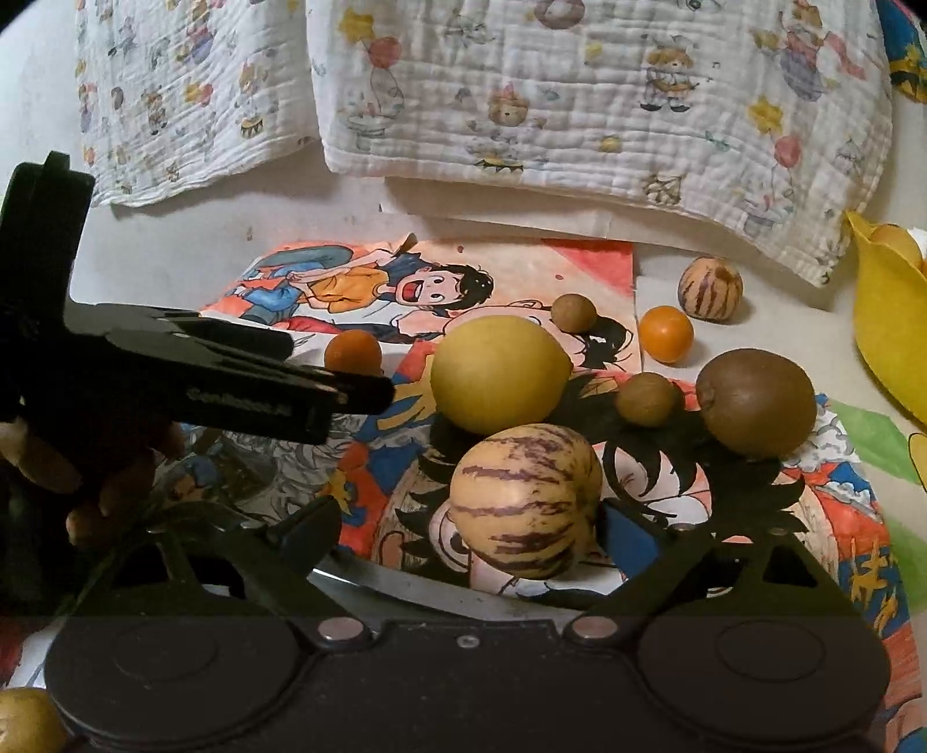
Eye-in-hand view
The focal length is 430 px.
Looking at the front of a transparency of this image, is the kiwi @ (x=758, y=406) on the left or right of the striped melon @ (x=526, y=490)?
right
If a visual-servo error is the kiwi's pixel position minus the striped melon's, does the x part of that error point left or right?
right
